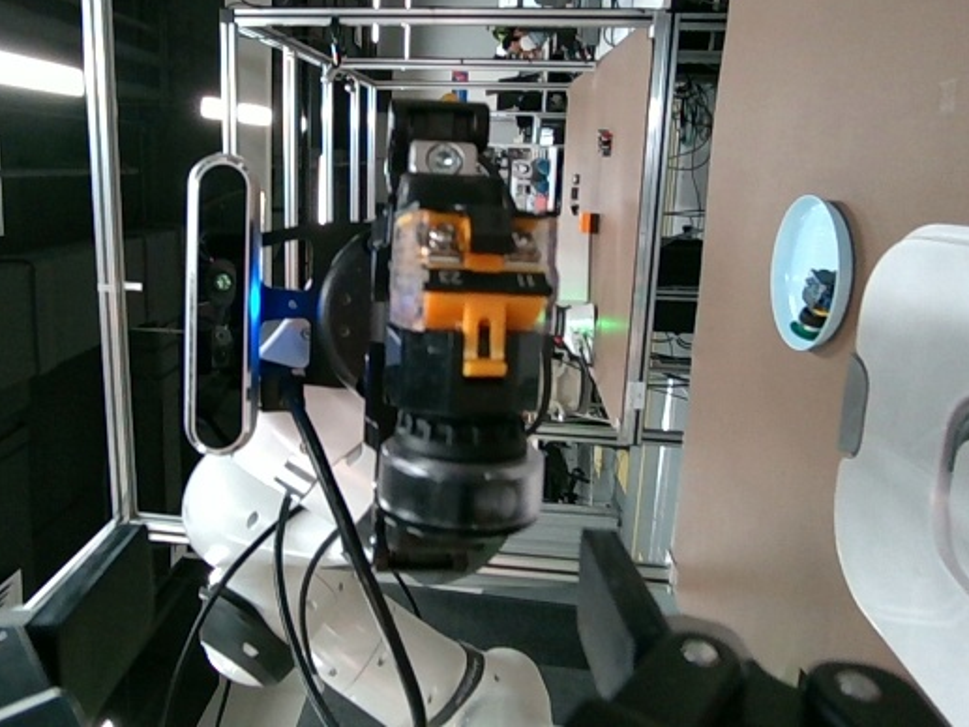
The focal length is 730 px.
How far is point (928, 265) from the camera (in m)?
0.36
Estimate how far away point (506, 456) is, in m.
0.15
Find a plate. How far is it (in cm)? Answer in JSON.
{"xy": [812, 250], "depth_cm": 81.5}
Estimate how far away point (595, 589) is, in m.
0.13
